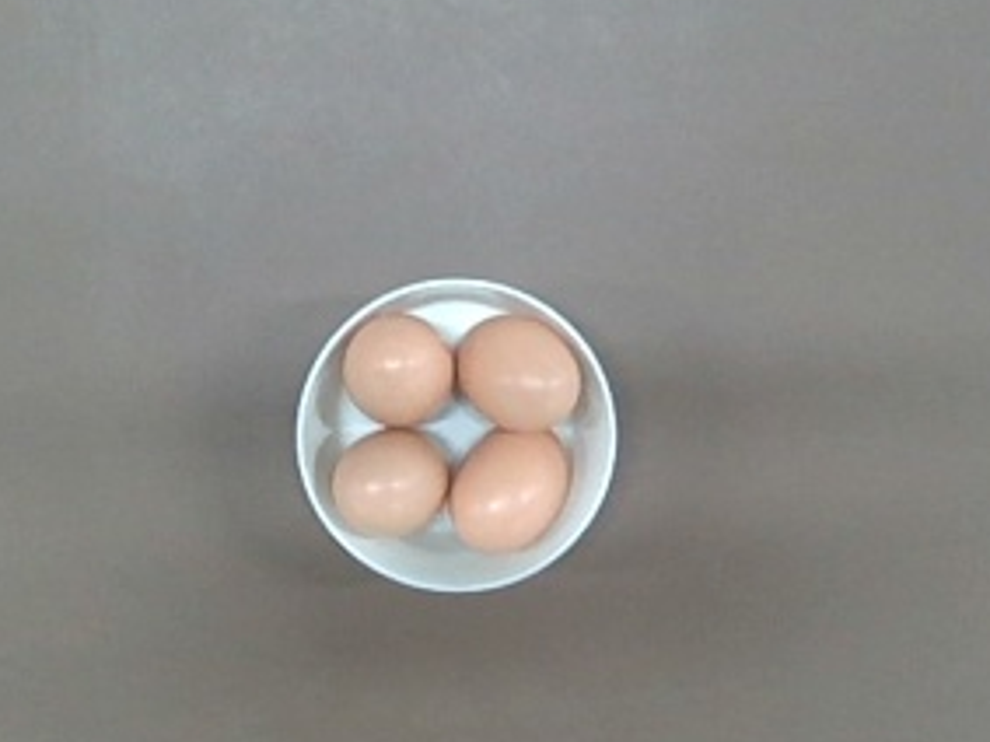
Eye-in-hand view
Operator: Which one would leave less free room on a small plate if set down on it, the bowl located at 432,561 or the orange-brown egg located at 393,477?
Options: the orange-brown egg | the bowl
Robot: the bowl
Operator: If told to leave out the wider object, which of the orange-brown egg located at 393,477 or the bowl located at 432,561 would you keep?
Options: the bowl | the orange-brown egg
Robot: the orange-brown egg
